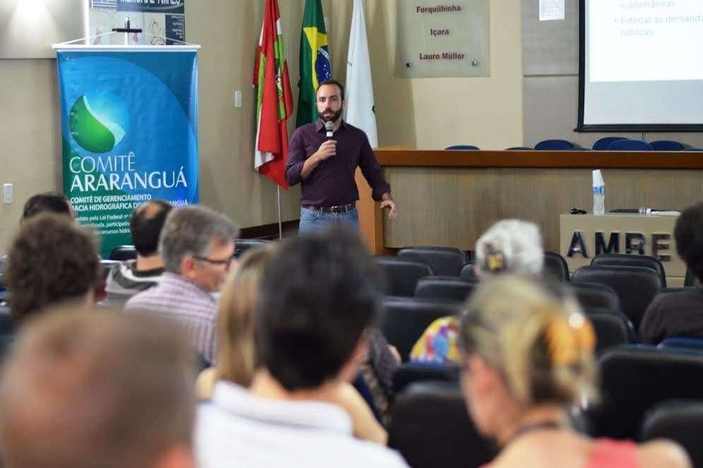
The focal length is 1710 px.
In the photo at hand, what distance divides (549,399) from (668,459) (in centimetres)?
20

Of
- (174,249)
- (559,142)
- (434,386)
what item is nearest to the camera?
(434,386)

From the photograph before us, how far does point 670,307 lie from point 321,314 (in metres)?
2.96

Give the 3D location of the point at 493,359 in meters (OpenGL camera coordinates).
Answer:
(0.20, -0.18, -2.42)

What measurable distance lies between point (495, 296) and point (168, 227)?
2.91m

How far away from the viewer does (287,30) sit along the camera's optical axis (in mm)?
17722

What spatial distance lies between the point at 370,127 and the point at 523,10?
1.97 meters

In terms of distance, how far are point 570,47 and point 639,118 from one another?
3.38 ft

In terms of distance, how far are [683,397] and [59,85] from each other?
8.70 meters

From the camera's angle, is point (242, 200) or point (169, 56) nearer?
point (169, 56)

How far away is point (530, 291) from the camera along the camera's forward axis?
7.88 feet

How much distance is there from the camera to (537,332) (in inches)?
92.3

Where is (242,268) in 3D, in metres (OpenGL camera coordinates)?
(-0.22, -0.07, -3.42)

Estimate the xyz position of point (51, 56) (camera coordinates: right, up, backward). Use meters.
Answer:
(-2.26, 1.34, -12.94)

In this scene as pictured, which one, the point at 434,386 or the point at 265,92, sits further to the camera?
the point at 265,92

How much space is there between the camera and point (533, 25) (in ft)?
55.8

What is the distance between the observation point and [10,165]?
12.7 m

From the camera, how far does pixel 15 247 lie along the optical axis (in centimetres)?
425

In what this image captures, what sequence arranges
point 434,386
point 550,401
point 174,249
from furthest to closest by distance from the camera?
1. point 174,249
2. point 434,386
3. point 550,401

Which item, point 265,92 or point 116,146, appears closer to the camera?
point 116,146

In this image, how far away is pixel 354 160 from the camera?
34.4ft

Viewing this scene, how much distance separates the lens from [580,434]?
2.65m

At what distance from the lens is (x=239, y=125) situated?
16808 mm
